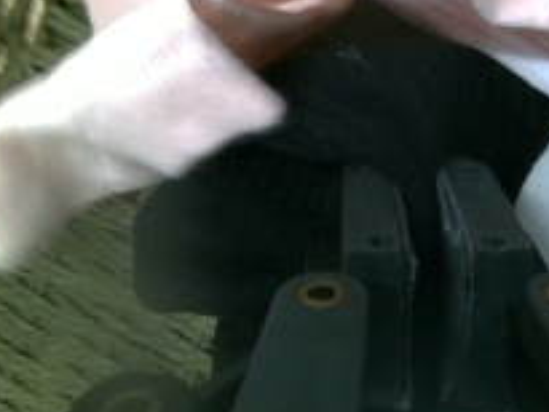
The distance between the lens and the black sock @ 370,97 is 103 millimetres.
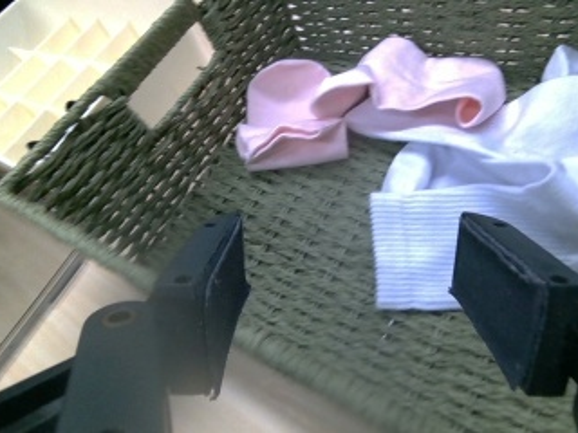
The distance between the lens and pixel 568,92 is 214 millimetres.
